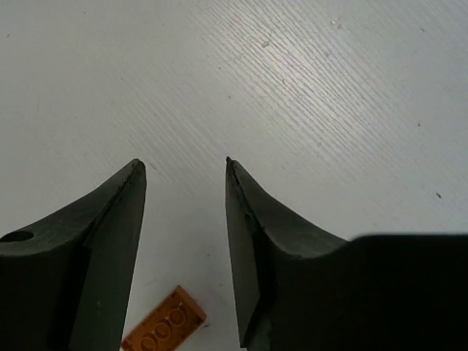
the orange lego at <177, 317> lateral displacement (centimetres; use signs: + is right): -1.1
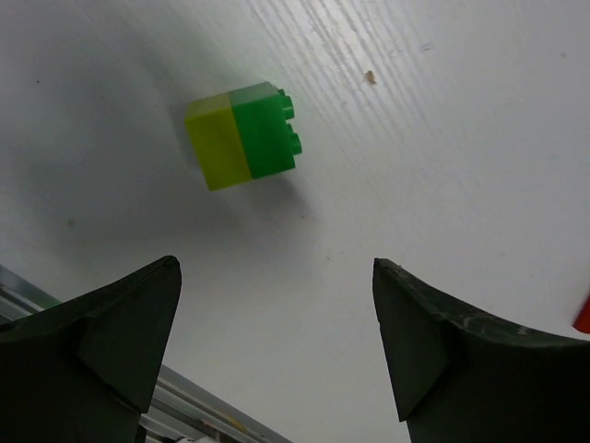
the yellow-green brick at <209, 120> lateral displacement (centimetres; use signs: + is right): -2.5
